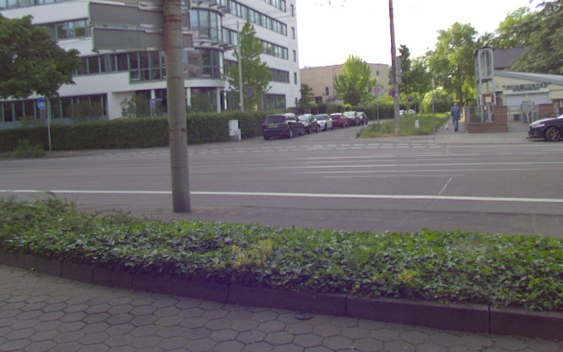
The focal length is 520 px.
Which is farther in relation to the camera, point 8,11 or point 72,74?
point 8,11

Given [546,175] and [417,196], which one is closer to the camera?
[417,196]

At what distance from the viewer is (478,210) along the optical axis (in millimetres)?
8937

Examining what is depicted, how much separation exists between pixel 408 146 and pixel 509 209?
1614 cm

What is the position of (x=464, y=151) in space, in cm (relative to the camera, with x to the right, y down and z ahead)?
(709, -96, 2023)

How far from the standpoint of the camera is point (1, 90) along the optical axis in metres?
29.2

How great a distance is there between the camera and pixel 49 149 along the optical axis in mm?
34857

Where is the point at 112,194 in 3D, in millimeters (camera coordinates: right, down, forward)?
(-4287, 442, 13429)

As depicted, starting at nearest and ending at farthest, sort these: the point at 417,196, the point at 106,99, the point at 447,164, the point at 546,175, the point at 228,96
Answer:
the point at 417,196 < the point at 546,175 < the point at 447,164 < the point at 106,99 < the point at 228,96

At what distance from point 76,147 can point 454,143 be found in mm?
23503

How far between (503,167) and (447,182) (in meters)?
2.88

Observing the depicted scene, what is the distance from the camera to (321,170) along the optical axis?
52.0ft

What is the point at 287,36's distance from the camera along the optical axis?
6933 centimetres

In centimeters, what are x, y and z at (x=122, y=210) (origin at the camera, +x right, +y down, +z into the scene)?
(-309, 64, 1033)

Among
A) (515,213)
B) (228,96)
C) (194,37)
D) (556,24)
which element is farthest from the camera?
(556,24)

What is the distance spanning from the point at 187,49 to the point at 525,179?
7868mm

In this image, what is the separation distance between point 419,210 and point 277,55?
58515 millimetres

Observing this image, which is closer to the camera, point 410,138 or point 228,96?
point 410,138

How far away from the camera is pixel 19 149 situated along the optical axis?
1407 inches

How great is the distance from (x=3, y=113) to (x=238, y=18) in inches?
942

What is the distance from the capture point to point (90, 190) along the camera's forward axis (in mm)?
14638

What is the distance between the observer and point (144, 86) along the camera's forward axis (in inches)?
1620

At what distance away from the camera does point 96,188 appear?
14.8 metres
